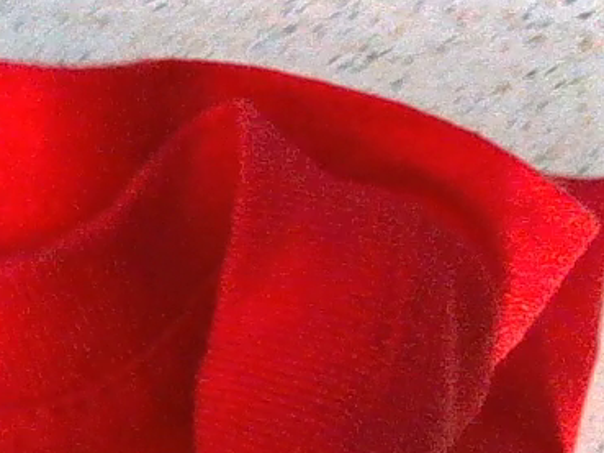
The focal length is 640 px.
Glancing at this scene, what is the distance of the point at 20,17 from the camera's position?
23.8cm

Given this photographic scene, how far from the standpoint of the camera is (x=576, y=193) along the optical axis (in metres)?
0.17

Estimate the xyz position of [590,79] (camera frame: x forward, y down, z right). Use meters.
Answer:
(0.186, -0.041, 0.081)

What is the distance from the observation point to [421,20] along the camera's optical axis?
0.663 ft

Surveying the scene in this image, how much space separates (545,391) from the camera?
0.508 feet

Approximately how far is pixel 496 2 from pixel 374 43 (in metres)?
0.04

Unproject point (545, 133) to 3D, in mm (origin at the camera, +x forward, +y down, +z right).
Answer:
(186, -26, 69)

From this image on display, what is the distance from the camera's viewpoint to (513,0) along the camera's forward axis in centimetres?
19.7

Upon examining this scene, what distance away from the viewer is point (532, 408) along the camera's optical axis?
152mm

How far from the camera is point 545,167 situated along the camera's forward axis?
0.602 ft

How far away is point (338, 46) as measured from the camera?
20.6 cm

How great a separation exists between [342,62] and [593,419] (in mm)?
126

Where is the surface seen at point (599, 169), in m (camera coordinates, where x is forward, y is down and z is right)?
(0.180, -0.016, 0.082)

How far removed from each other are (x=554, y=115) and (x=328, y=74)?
68 mm

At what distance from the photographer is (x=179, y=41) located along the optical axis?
22.0 cm
